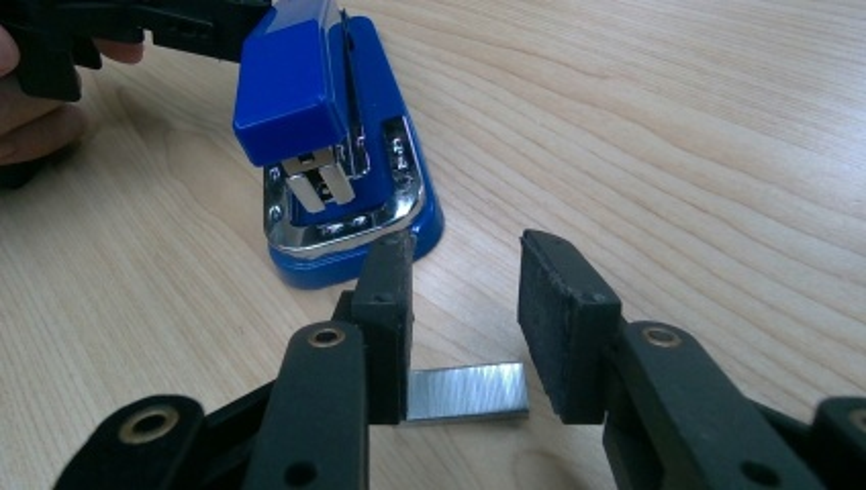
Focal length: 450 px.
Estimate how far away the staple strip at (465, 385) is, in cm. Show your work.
True span ≈ 1.2 cm
Endpoints: (464, 368), (468, 416)
Apparent span = √((468 − 464)² + (416 − 368)²) = 48 px
Distance = focal length × true span / apparent span = 450 × 1.2 / 48 = 11.2 cm
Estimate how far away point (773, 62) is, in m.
0.161
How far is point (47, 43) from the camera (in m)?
0.150
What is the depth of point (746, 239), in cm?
12.7
